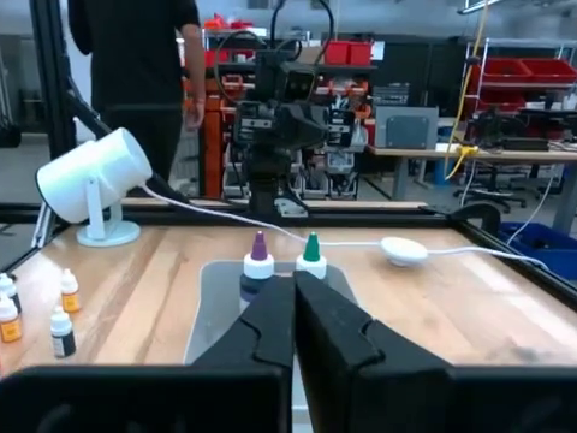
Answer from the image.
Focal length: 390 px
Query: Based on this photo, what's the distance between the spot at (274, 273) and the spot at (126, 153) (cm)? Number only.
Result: 33.8
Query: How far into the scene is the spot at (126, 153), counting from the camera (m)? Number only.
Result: 0.578
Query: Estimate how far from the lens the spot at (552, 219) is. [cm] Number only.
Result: 303.3
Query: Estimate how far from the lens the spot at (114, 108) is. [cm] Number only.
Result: 119.6
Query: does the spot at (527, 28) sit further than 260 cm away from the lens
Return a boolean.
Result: true
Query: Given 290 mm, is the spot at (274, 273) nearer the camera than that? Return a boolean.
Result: false
